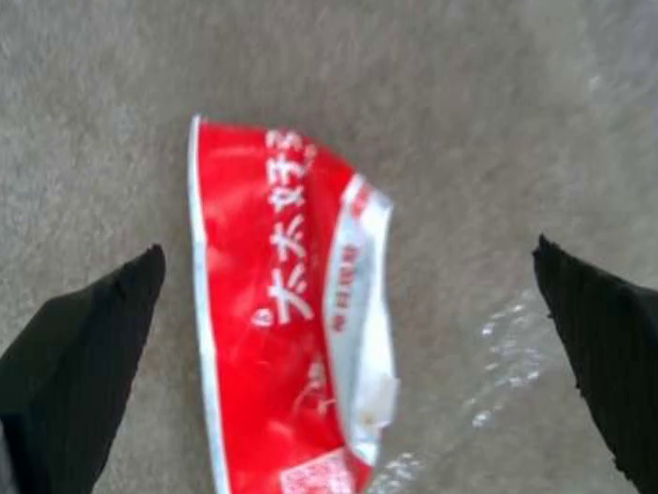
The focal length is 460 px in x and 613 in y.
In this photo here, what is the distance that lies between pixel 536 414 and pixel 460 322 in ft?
0.208

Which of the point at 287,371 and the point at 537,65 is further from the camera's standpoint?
the point at 537,65

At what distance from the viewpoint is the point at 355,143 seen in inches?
9.53

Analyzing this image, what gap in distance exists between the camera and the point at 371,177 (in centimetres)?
24.4

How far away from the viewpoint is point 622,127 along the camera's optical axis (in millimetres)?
288

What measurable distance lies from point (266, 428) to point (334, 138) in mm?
114

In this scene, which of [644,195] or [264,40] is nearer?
[264,40]

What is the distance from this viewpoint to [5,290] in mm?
196

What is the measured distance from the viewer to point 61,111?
0.206 metres

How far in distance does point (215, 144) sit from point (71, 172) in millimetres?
65

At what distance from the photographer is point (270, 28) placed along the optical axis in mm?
233

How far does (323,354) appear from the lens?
22.3 centimetres

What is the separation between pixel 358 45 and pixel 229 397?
15.0 cm

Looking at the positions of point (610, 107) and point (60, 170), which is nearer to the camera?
point (60, 170)

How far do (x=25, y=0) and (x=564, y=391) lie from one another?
0.318 meters

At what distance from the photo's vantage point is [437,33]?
258mm

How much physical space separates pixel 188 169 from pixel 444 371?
15.5 cm

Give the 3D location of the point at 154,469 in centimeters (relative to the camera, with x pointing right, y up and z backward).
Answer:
(-8.2, -7.8, -20.9)

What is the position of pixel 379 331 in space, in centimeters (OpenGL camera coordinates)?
(2.4, -3.0, -21.7)

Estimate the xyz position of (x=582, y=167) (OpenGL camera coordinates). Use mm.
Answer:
(152, 36, -280)

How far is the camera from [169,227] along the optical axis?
21.6 centimetres
